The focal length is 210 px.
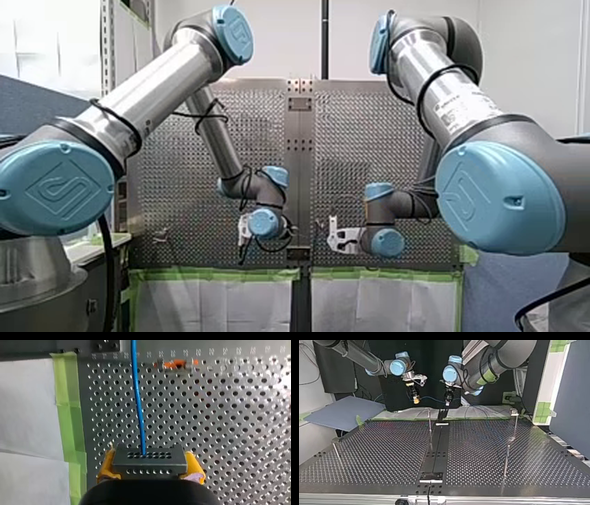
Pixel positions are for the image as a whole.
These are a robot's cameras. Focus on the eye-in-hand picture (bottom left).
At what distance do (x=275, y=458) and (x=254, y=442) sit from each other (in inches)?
1.67

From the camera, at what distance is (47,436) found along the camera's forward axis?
0.433 m

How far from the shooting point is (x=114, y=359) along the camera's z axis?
361 millimetres

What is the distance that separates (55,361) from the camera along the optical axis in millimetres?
387

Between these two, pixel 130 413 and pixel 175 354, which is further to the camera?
pixel 130 413

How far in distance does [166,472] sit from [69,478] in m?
0.389

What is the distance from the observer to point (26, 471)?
473 millimetres

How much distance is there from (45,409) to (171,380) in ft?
0.852

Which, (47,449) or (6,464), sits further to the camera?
(6,464)

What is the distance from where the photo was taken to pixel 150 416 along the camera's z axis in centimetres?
37.6

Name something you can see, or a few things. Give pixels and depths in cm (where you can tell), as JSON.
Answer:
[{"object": "connector", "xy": [151, 459]}, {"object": "table", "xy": [222, 425], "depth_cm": 34.7}, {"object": "thin blue cable", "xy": [138, 409]}]

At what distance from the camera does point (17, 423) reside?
1.462 feet

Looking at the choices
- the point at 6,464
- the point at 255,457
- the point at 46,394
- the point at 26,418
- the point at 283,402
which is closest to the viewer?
the point at 283,402

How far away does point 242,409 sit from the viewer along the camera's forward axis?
1.098ft

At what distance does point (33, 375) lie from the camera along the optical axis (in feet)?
1.331

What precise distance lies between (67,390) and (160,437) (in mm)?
199

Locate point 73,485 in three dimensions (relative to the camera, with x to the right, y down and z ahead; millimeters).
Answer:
(-158, 123, 448)

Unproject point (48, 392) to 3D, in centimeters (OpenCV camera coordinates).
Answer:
(-19.2, -7.0, 40.7)
